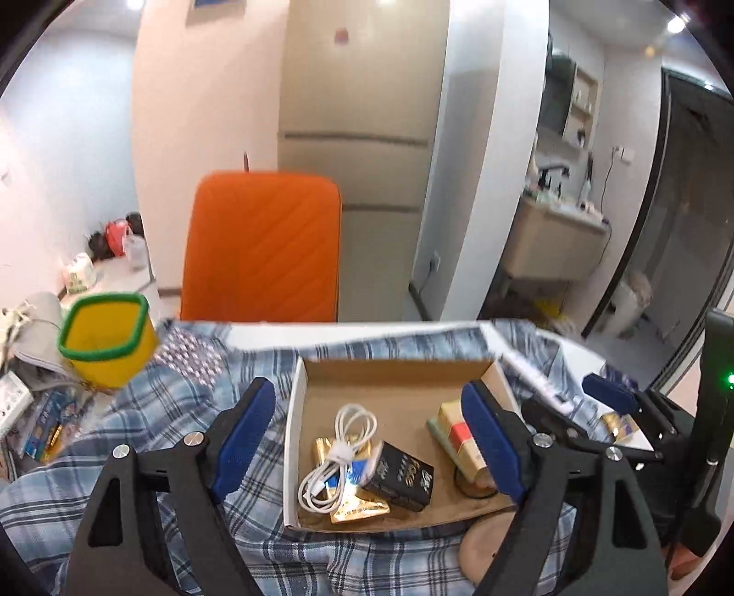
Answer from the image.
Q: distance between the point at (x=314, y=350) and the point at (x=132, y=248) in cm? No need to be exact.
222
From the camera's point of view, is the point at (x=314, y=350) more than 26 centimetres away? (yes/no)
Yes.
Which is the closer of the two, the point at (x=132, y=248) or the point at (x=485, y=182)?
point at (x=485, y=182)
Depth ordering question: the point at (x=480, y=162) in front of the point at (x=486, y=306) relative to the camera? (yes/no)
Yes.
